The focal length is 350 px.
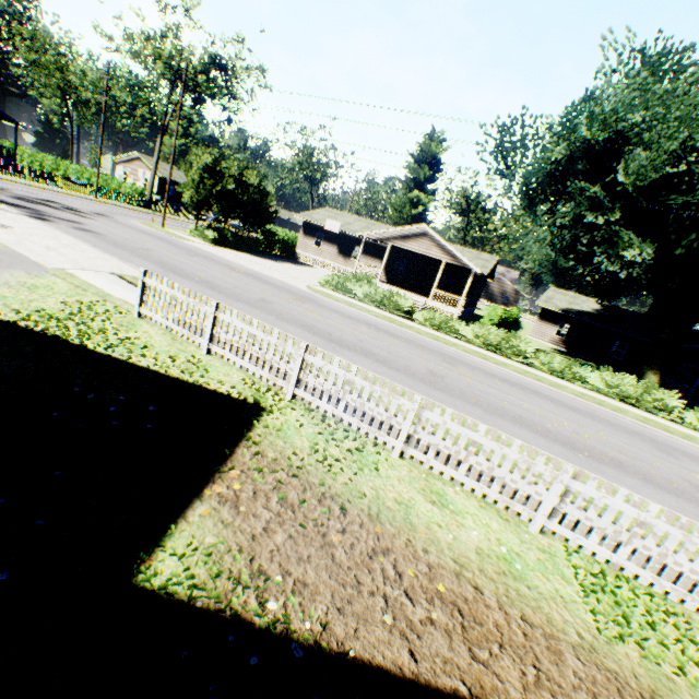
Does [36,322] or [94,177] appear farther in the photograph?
[94,177]

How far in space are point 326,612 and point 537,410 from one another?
11.4 m

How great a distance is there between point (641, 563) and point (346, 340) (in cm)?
1005

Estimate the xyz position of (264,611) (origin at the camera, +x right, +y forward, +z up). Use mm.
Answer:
(-799, 3301, -2470)

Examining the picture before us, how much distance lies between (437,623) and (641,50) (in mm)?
31154

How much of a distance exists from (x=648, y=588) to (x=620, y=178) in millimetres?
18095

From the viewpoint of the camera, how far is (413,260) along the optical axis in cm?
3491

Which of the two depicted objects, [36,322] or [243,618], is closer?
[243,618]

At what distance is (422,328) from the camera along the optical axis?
21.1 metres

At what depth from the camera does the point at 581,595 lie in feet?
15.5

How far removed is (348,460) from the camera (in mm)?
6027

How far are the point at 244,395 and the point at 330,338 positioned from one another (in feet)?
20.9

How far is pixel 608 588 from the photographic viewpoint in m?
5.02

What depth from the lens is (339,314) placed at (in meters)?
17.9

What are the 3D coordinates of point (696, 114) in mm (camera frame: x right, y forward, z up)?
(14751, 14867, 10012)

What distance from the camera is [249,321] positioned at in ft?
25.3

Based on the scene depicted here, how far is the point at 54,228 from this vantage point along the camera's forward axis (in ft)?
52.7

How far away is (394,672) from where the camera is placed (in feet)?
10.3

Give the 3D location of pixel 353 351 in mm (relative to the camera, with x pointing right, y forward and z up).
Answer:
(135, 12383, -58)

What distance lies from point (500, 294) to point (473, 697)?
7719 centimetres

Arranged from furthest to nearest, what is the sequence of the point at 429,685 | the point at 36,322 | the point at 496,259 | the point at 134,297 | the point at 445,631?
the point at 496,259
the point at 134,297
the point at 36,322
the point at 445,631
the point at 429,685

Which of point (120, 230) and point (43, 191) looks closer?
point (120, 230)

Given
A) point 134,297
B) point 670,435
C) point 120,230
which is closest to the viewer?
point 134,297
